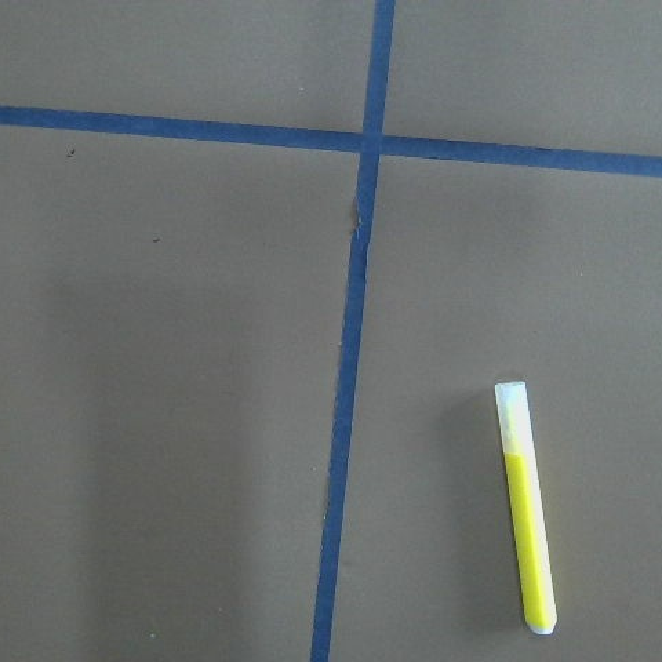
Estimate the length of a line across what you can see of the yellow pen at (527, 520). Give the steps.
True span ~ 13.4 cm
Edge pixels: (509, 382), (542, 635)
Span in pixels = sqrt((542 - 509)**2 + (635 - 382)**2) = 255 px
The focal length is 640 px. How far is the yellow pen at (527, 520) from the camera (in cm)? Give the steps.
Depth = focal length * true span / span in pixels = 640 * 13.4 / 255 = 33.6 cm
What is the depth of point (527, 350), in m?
0.336
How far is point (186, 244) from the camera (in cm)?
34.2
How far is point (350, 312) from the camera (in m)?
0.340
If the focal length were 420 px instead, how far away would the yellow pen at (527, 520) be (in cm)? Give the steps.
Depth = focal length * true span / span in pixels = 420 * 13.4 / 255 = 22.1 cm
